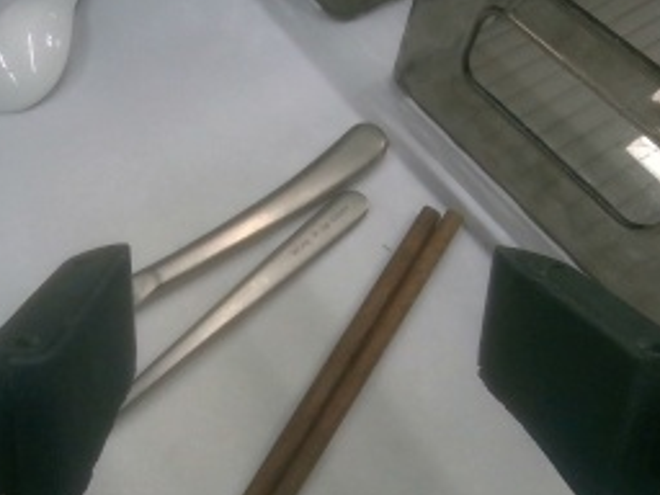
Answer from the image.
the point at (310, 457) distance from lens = 17 centimetres
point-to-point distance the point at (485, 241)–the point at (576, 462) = 14 centimetres
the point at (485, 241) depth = 21 centimetres
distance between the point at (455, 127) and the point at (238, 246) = 10 centimetres
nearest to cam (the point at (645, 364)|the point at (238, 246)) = The point at (645, 364)
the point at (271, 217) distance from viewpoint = 20 centimetres
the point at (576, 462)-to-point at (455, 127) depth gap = 14 centimetres
